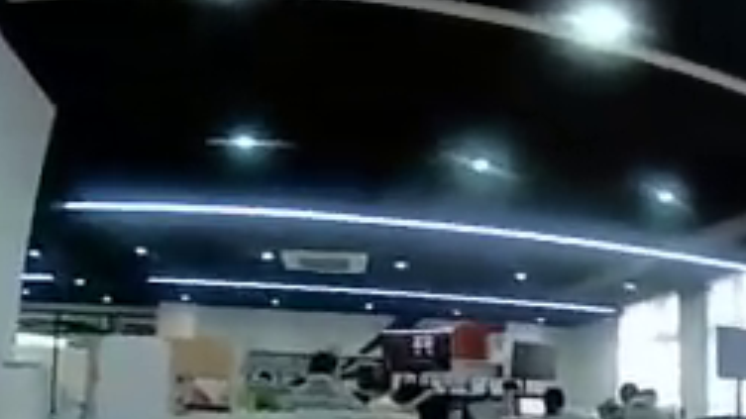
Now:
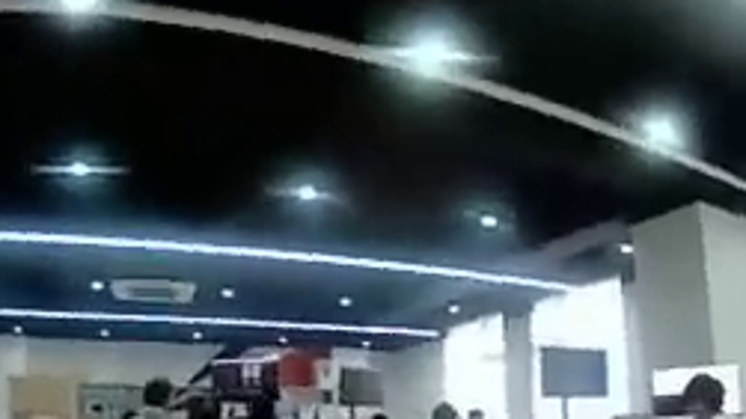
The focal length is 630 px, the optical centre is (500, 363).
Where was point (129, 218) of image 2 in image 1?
[296, 190]
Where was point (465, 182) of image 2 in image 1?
[637, 156]
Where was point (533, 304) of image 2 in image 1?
[710, 284]
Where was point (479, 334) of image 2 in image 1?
[655, 313]
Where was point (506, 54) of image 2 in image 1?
[671, 25]
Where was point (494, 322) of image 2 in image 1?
[670, 301]
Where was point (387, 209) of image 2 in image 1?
[559, 184]
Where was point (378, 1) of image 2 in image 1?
out of view
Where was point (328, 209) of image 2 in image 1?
[498, 183]
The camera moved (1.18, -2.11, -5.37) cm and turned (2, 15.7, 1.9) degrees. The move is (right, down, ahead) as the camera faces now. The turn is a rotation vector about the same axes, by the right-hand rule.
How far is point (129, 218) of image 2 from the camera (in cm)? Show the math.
In image 1: (296, 190)
Lens distortion: too large to triangulate
Depth ≈ 457.4 cm
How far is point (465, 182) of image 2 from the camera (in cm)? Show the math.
In image 1: (637, 156)
Lens distortion: too large to triangulate
Depth ≈ 481.4 cm
